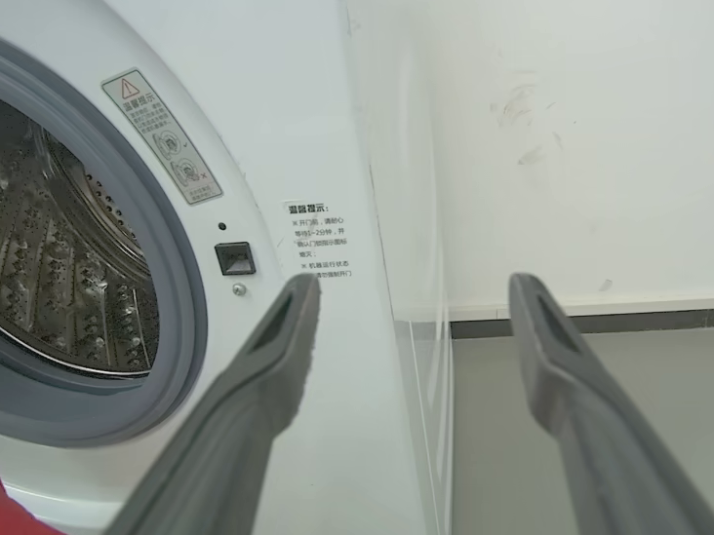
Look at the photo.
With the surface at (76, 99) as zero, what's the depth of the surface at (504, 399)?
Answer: 54.3 centimeters.
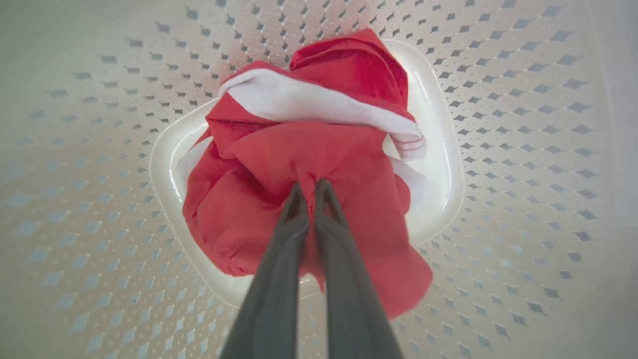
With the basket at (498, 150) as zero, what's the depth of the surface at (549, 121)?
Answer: -4.5 centimeters.
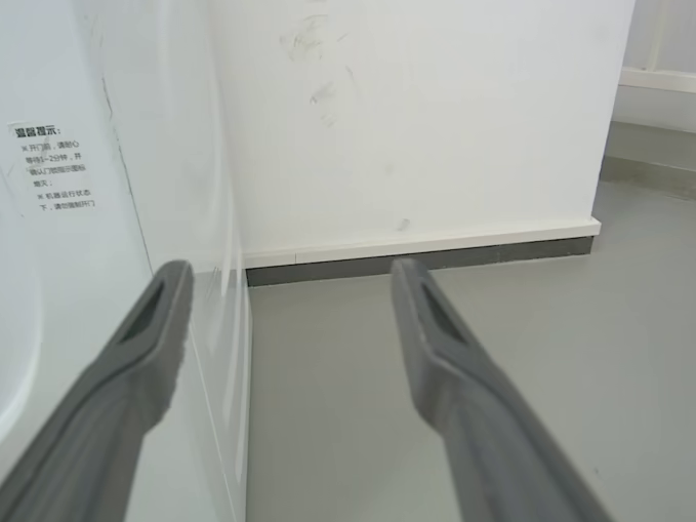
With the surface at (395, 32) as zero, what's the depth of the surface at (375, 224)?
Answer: 17.7 centimeters.
